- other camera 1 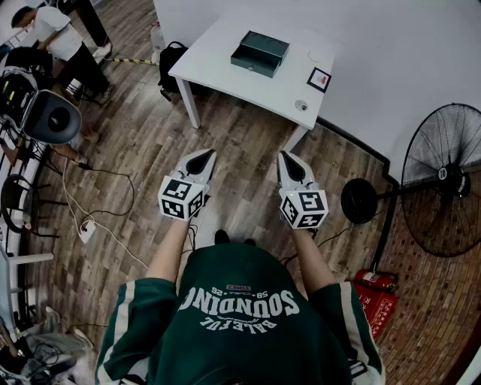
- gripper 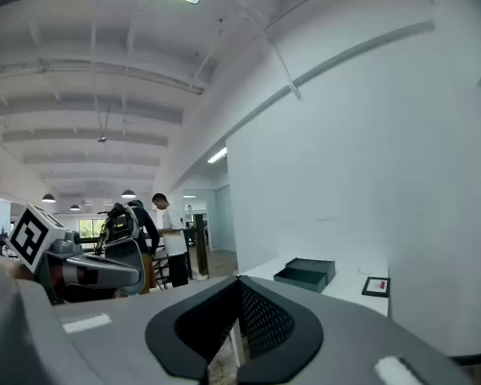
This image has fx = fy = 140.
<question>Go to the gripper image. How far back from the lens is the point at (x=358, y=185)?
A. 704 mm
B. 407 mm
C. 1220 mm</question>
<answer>A</answer>
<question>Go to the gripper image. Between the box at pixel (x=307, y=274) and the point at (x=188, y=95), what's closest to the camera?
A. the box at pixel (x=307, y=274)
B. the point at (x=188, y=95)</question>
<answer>A</answer>
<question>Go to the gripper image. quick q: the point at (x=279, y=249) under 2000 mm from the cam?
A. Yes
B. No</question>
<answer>A</answer>
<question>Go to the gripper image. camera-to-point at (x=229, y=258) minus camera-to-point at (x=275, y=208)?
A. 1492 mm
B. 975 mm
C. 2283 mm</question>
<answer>C</answer>
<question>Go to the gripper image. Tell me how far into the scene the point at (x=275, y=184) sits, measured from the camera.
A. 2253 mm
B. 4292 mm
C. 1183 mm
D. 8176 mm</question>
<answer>C</answer>
